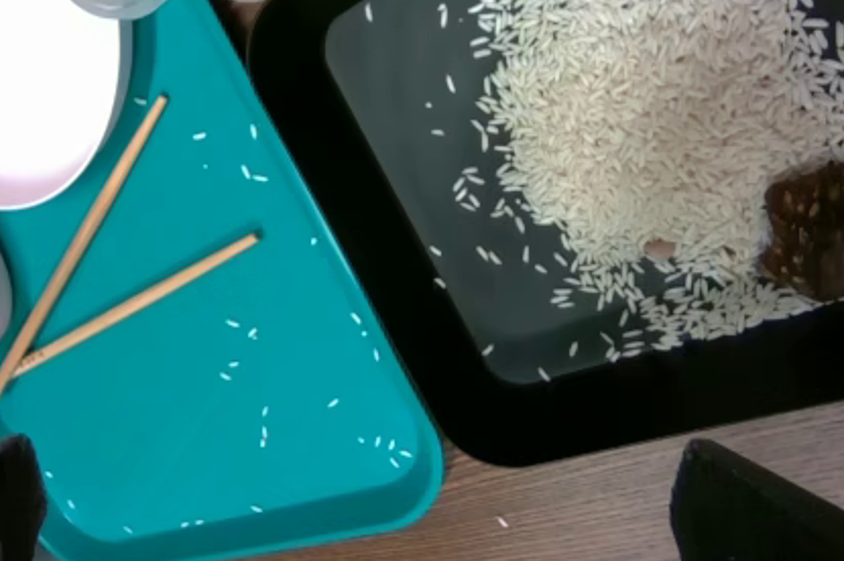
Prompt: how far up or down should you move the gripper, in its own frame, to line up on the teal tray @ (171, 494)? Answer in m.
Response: down by 0.221 meters

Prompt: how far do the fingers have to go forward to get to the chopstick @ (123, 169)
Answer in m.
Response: 0.217 meters

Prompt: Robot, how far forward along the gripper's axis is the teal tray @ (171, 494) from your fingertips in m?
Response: 0.206 meters

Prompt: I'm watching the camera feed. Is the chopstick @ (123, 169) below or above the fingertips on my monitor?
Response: above

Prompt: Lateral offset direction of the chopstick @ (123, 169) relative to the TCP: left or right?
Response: left

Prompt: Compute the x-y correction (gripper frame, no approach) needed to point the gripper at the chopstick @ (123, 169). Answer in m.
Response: left by 0.109 meters and down by 0.030 meters

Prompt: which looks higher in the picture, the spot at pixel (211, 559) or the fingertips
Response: the fingertips

